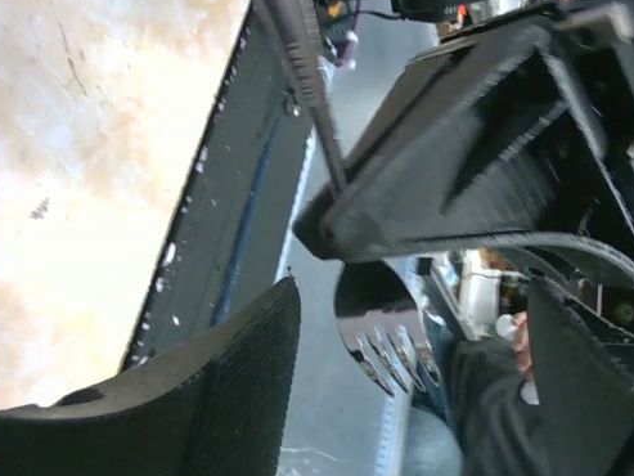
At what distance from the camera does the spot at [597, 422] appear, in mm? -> 85 mm.
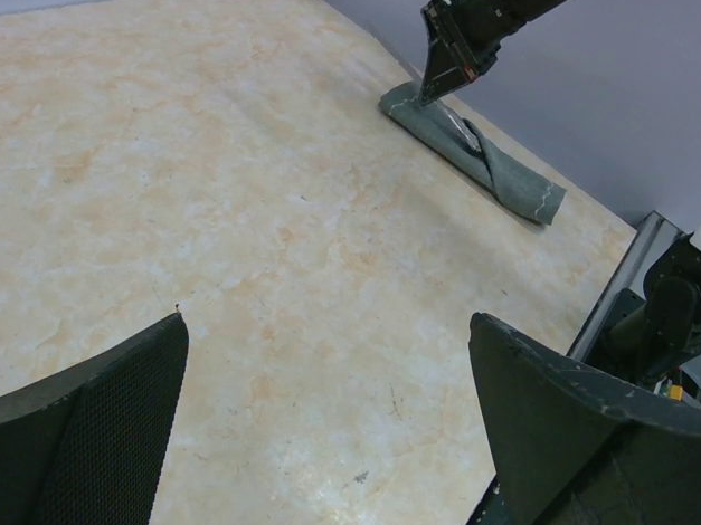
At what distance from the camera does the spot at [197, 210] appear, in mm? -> 453 mm.
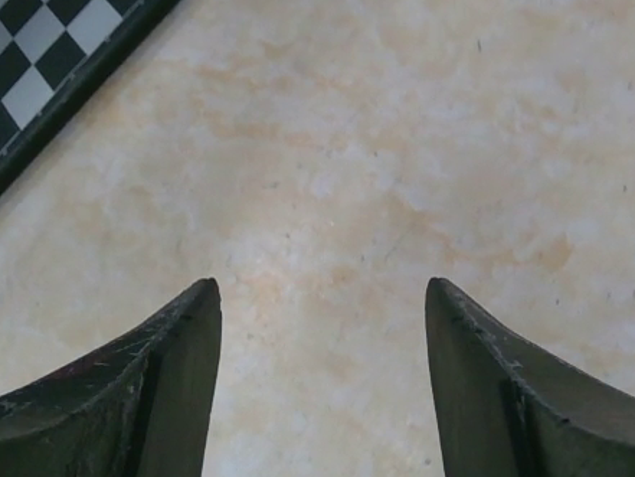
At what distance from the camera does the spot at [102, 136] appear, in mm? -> 437 mm.
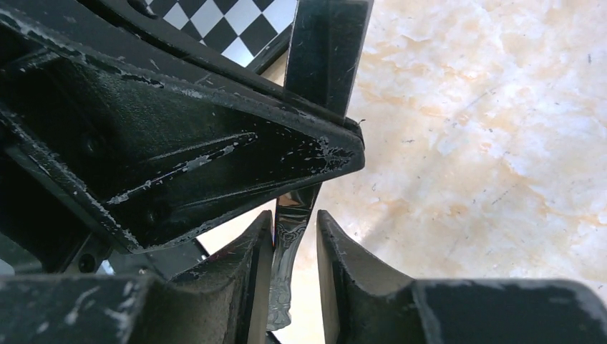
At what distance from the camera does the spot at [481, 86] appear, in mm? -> 262 mm.
